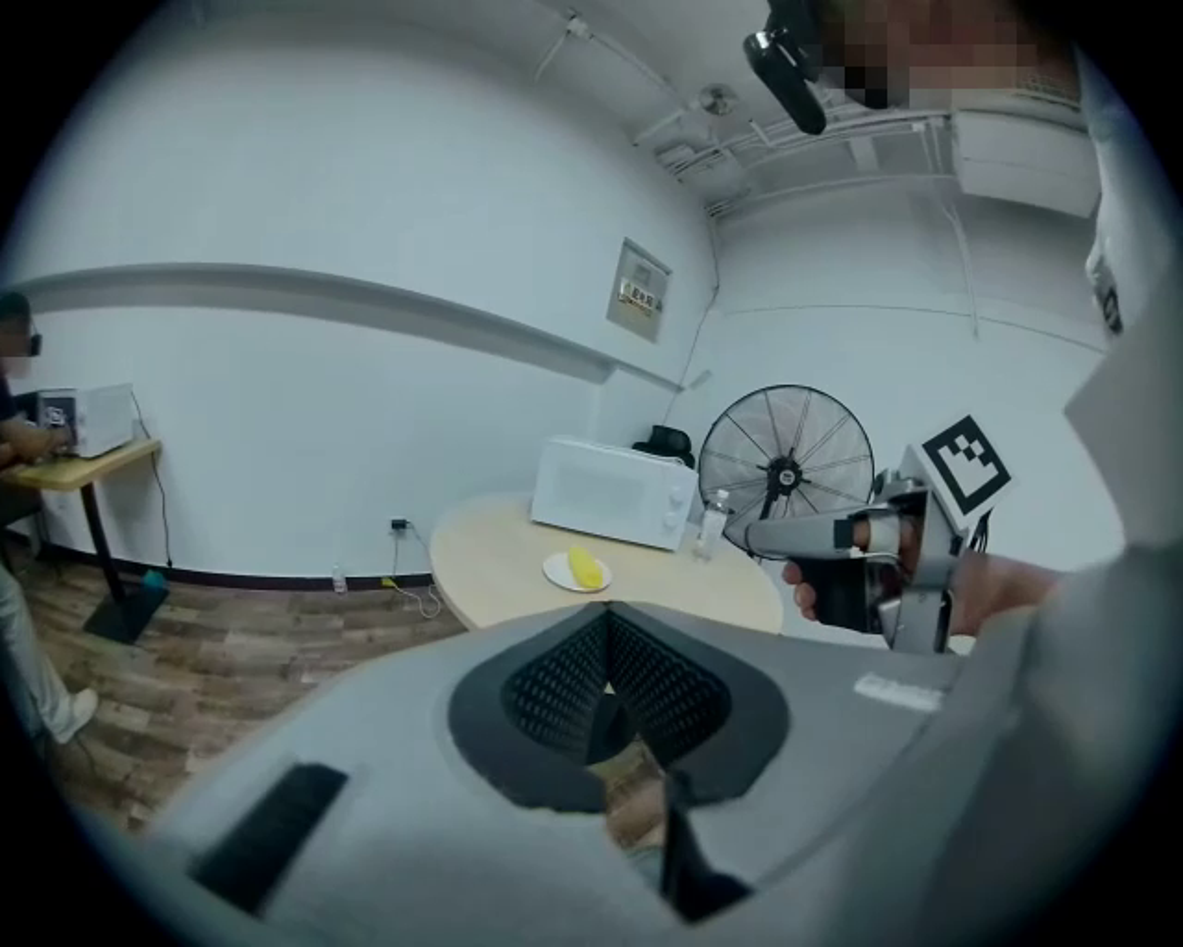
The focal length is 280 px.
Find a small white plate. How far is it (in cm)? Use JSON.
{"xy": [557, 566], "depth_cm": 60.2}
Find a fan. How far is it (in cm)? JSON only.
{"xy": [786, 452], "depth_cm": 110.0}
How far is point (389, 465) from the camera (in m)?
1.17
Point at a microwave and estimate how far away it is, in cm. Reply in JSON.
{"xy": [594, 489], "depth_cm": 79.4}
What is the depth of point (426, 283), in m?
0.95
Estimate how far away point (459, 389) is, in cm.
129.8
